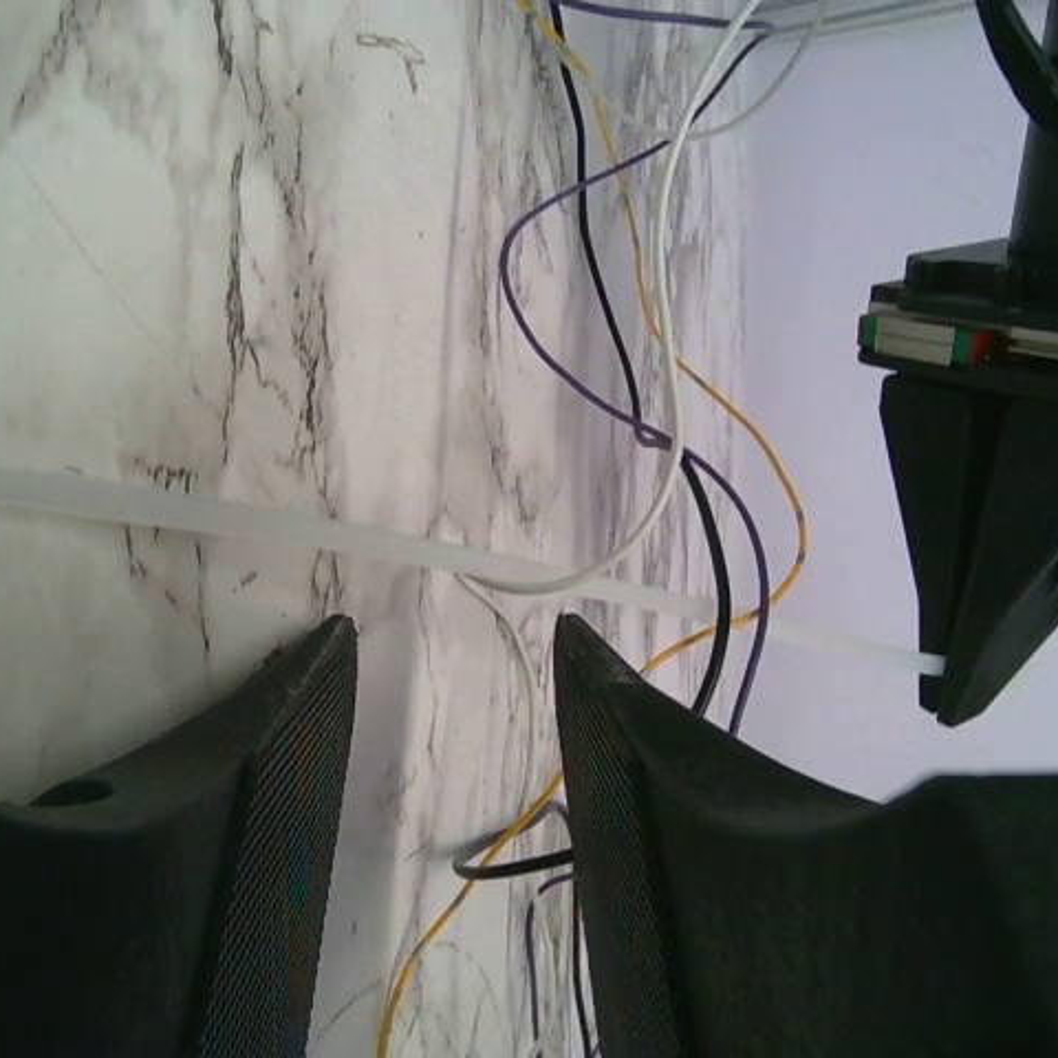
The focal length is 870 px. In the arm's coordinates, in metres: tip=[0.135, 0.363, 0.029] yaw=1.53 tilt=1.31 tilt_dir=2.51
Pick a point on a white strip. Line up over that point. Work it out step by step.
White strip: at (20, 490)
Going straight down, the gripper lands at: (342, 635)
Error right in the image ≈ -0.068 m
Error up in the image ≈ 0.020 m
Image right, in the arm's axes = (cos(yaw), sin(yaw)) = (cos(1.53), sin(1.53)) = (0.041, 0.999)
Image up, in the arm's axes = (-sin(yaw), cos(yaw)) = (-0.999, 0.041)
Move = error right * image right + error up * image up = -0.068 * (0.041, 0.999) + 0.020 * (-0.999, 0.041) = (-0.023, -0.067) m
New position = tip + move = (0.135, 0.363) + (-0.023, -0.067) = (0.112, 0.296) m
Distance to move = sqrt((-0.023)^2 + (-0.067)^2) = 0.071 m
Lined up to begin with (within 0.02 m)? 0.071 >= 0.02, so no
